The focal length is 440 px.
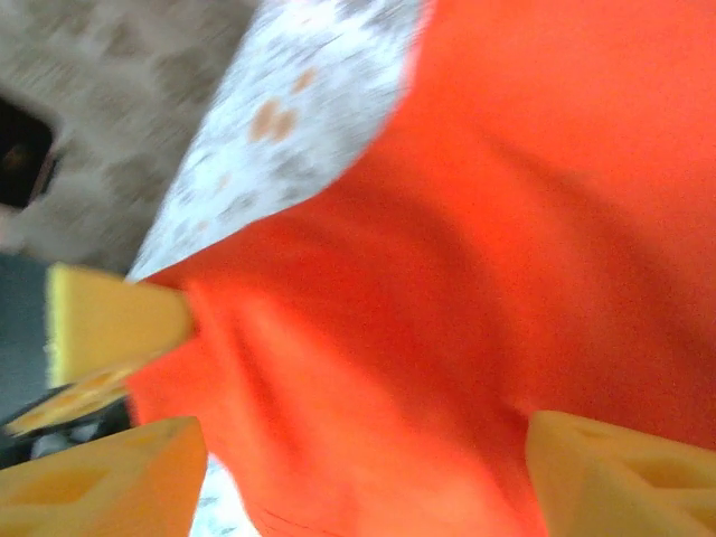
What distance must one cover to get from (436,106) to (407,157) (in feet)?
0.09

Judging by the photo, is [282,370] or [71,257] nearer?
[282,370]

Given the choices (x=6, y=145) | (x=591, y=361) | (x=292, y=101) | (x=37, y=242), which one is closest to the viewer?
(x=591, y=361)

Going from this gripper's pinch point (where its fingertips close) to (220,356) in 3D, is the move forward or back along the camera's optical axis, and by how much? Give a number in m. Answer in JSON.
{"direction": "forward", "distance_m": 0.045}

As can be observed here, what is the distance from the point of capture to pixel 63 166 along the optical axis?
0.50 metres

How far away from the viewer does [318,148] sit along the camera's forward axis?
0.968 feet

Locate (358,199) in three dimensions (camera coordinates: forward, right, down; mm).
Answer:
(221, -1, -34)

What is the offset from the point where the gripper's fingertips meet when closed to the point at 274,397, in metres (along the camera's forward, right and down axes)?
(0.049, -0.030, 0.007)

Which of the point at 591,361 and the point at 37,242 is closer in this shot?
the point at 591,361

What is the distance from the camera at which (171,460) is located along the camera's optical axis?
7.9 centimetres

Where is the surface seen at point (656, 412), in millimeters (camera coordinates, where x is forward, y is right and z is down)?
(124, 84, 41)

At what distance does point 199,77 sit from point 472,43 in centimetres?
42.7

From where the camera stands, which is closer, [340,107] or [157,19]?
[340,107]

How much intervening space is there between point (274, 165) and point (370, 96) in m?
0.10

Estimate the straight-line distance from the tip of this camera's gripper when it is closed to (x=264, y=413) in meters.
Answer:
0.06

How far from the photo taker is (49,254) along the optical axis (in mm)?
532

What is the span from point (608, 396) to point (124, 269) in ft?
1.98

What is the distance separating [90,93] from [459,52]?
1.478ft

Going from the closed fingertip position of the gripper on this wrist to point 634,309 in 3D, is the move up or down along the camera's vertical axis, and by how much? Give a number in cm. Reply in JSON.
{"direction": "up", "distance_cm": 2.3}

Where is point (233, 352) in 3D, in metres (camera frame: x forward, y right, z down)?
(0.138, -0.041, 0.027)

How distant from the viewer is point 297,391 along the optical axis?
0.468 ft

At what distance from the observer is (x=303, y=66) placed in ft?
1.14

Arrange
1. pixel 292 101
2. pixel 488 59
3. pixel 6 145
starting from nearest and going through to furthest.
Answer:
1. pixel 6 145
2. pixel 488 59
3. pixel 292 101

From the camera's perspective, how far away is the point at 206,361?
14.1 cm

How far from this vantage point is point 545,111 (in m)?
0.17

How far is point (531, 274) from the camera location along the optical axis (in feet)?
0.52

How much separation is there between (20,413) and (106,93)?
48.1 cm
